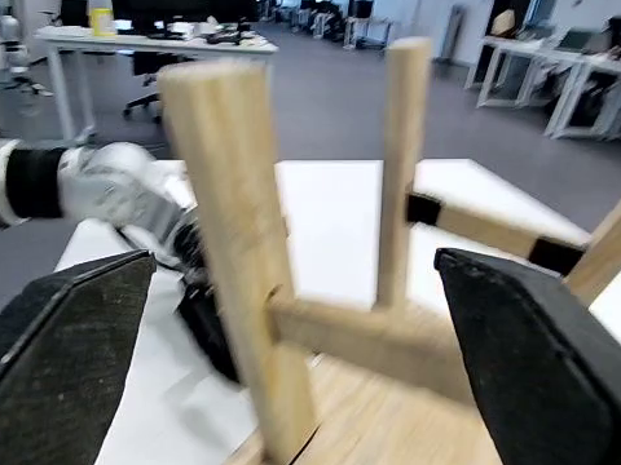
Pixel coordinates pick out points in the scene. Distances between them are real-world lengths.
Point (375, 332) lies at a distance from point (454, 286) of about 6.8 centimeters.
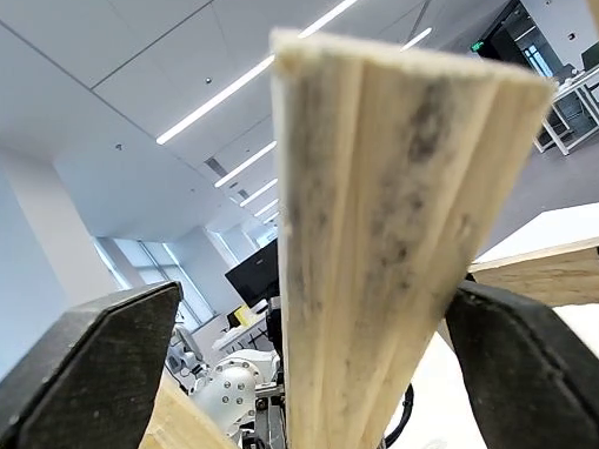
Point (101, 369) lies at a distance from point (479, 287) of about 7.9 centimeters.
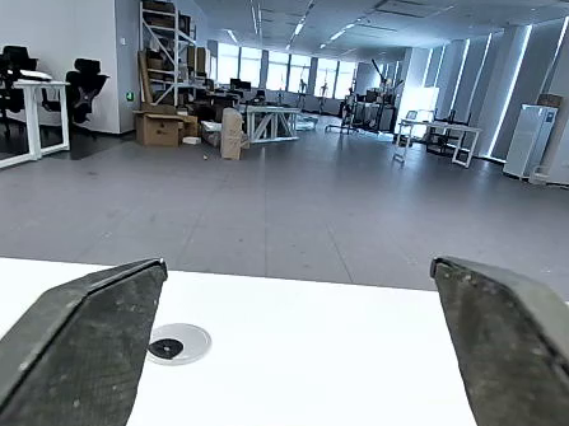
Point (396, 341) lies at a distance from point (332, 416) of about 12.2 centimeters.
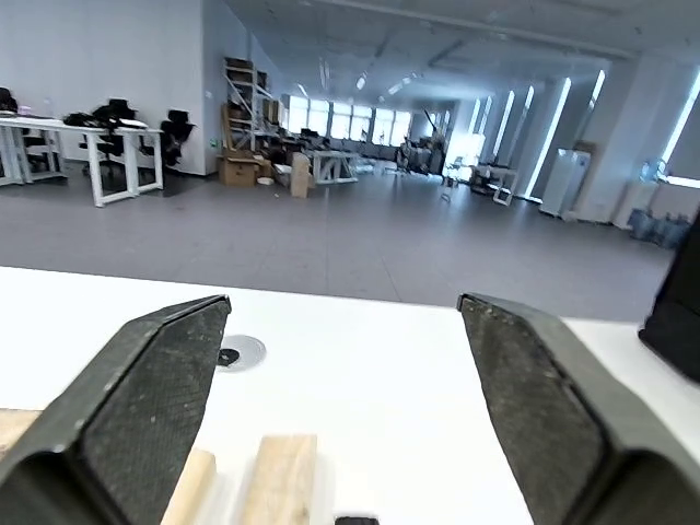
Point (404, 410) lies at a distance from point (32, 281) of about 43.9 centimeters.
